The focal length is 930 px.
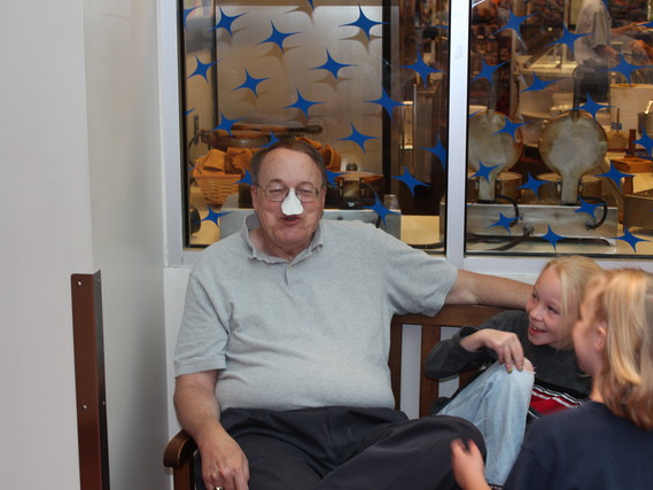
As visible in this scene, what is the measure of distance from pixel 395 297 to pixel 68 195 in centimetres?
90

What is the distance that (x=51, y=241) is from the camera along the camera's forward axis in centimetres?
216

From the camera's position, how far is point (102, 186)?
2193 mm

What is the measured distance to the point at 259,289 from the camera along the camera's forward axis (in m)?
2.40

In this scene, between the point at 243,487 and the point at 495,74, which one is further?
the point at 495,74

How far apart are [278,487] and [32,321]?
27.6 inches

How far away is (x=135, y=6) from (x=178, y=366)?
0.94 m

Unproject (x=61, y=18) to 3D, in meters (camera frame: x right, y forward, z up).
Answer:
(-0.58, 2.04, 0.50)

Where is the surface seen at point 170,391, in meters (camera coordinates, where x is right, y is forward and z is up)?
(-0.46, 2.76, -0.44)

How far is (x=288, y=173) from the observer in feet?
7.76

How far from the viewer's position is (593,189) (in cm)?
264

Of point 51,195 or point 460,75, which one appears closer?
point 51,195

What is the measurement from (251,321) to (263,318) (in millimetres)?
31

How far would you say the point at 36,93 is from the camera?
209 centimetres

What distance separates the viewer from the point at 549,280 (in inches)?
82.2

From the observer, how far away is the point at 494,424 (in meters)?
2.14

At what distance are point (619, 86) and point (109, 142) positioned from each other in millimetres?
1380

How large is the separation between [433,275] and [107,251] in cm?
86

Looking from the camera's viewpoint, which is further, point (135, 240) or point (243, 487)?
point (135, 240)

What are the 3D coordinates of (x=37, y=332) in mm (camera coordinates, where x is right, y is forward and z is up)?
(-686, 2204, -207)

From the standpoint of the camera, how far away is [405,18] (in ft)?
8.43
